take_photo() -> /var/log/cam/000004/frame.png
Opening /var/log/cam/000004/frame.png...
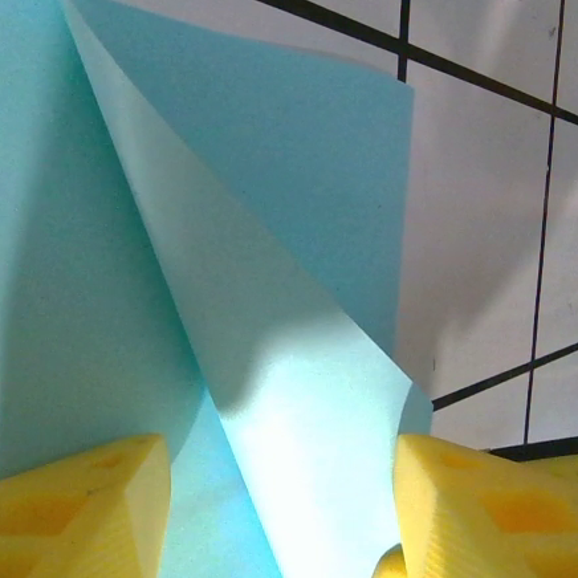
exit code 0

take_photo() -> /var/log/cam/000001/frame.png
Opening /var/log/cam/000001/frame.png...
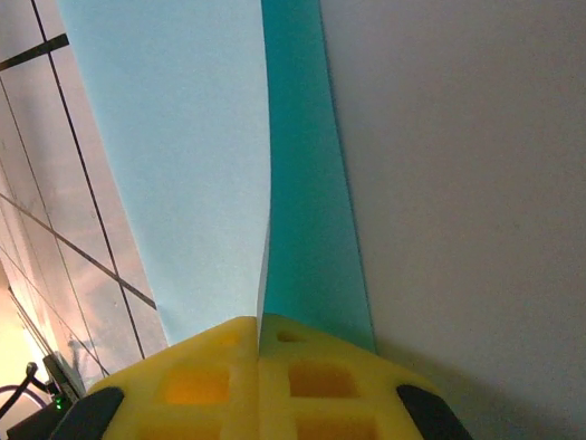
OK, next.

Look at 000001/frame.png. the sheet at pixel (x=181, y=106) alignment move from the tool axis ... Left: 0.017m, up: 0.041m
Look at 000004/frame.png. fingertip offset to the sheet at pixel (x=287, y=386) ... Right: 0.001m, up: 0.012m, forward: 0.006m
